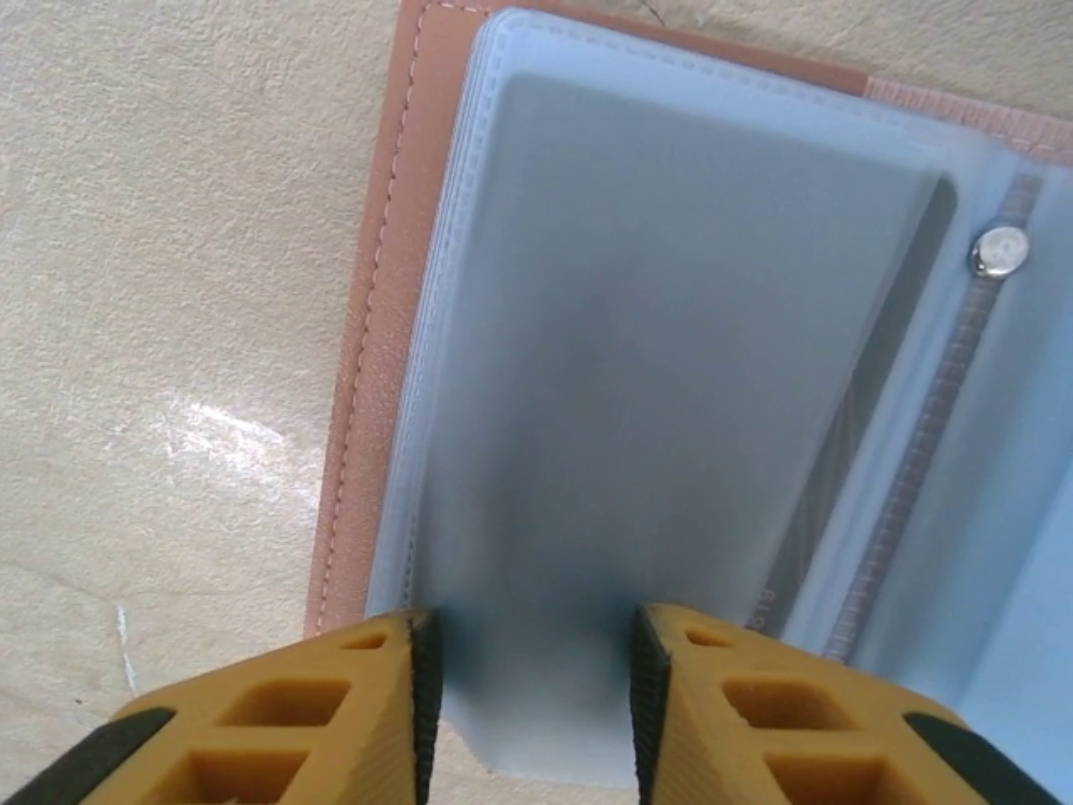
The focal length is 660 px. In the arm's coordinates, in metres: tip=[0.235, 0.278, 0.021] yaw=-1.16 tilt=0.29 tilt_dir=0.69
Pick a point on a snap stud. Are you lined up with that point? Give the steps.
Snap stud: pixel (1003, 252)
Spot straight below the gripper: (538, 629)
Offset right in the picture: about 0.061 m
Offset up in the picture: about 0.054 m
Picture right, in the arm's axes = (cos(yaw), sin(yaw)) = (cos(-1.16), sin(-1.16)) = (0.399, -0.917)
Picture up, in the arm's axes = (-sin(yaw), cos(yaw)) = (0.917, 0.399)
Move = offset right * picture right + offset up * picture up = 0.061 * (0.399, -0.917) + 0.054 * (0.917, 0.399) = (0.074, -0.034) m
Goal = tip + move = (0.235, 0.278) + (0.074, -0.034) = (0.309, 0.244) m
Length of the move = sqrt(0.074^2 + (-0.034)^2) = 0.081 m
Lined up (within 0.02 m)? 0.081 >= 0.02, so no
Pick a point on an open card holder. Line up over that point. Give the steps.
Open card holder: pixel (671, 334)
Spot straight below the gripper: (538, 629)
Offset right in the picture: about 0.017 m
Offset up in the picture: about 0.044 m
Picture right, in the arm's axes = (cos(yaw), sin(yaw)) = (cos(-1.16), sin(-1.16)) = (0.399, -0.917)
Picture up, in the arm's axes = (-sin(yaw), cos(yaw)) = (0.917, 0.399)
Move = offset right * picture right + offset up * picture up = 0.017 * (0.399, -0.917) + 0.044 * (0.917, 0.399) = (0.047, 0.002) m
Goal = tip + move = (0.235, 0.278) + (0.047, 0.002) = (0.282, 0.280) m
Length of the move = sqrt(0.047^2 + 0.002^2) = 0.047 m
Lined up to begin with (within 0.02 m)? 0.047 >= 0.02, so no
